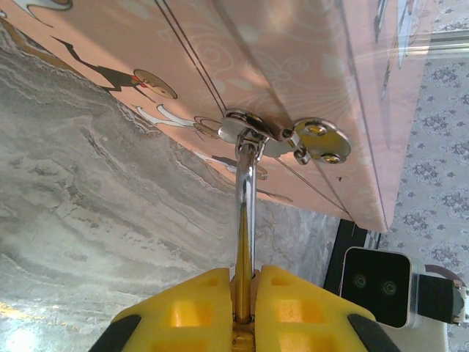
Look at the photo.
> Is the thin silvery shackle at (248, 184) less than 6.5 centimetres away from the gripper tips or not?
Yes.
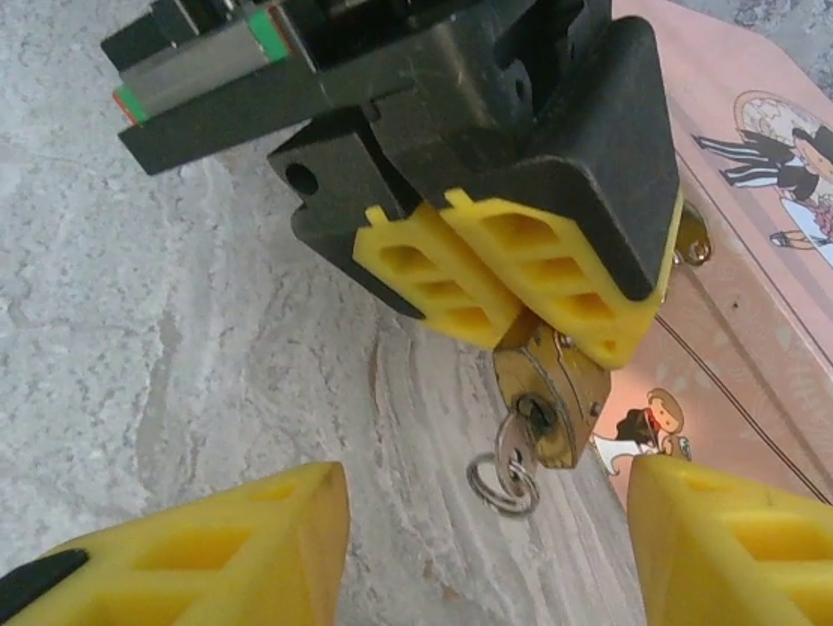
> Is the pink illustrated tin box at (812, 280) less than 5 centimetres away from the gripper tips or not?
No.
